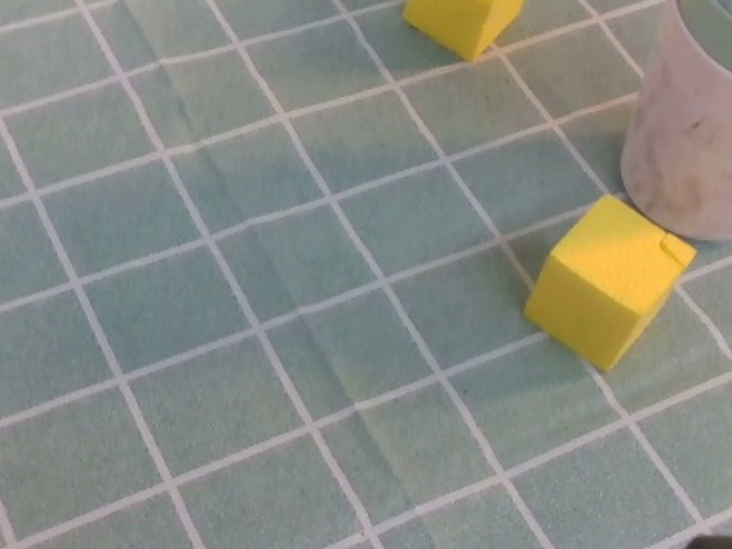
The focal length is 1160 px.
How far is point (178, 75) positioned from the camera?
44.3 cm

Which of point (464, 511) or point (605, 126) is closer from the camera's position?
point (464, 511)

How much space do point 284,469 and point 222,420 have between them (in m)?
0.026

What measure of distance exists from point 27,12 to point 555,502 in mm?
273

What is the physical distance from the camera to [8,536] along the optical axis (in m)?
0.332

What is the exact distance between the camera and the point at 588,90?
46.6cm

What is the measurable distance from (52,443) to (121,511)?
0.103 ft

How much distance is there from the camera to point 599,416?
38.0 cm

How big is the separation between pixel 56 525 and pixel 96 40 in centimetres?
19.9

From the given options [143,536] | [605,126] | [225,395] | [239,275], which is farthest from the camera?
[605,126]

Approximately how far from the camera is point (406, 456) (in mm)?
363

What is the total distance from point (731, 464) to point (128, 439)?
19.2cm

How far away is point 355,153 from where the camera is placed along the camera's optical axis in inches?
17.02

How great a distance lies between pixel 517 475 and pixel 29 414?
0.503 ft

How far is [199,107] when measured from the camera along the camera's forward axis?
435 mm

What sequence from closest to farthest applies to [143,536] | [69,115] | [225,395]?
[143,536], [225,395], [69,115]

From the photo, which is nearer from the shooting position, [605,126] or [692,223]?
[692,223]

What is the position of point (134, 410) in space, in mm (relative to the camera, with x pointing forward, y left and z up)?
(360, 73, -43)

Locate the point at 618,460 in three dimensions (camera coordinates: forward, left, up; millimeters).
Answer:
(372, -81, -60)

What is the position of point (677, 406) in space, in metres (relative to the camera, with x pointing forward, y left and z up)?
(0.386, -0.103, -0.044)

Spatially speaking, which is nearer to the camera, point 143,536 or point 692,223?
point 143,536

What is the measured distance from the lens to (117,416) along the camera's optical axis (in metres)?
0.358

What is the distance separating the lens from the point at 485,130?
0.447 m
